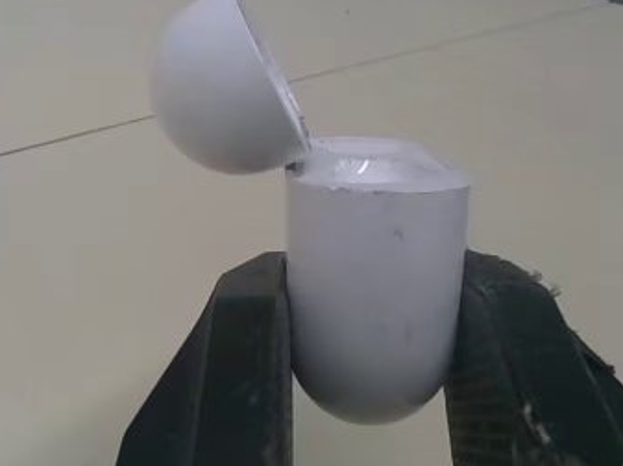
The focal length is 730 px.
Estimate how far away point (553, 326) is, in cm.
7.3
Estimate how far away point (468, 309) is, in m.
0.079
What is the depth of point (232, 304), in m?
0.076
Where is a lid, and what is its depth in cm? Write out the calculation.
Location: (224, 104)
Edge pixels: (175, 18), (261, 171)
Span in pixels = sqrt((261 - 175)**2 + (171 - 18)**2) = 176 px
Physical span ~ 1.9 cm
Depth = focal length * physical span / span in pixels = 730 * 1.9 / 176 = 7.9 cm
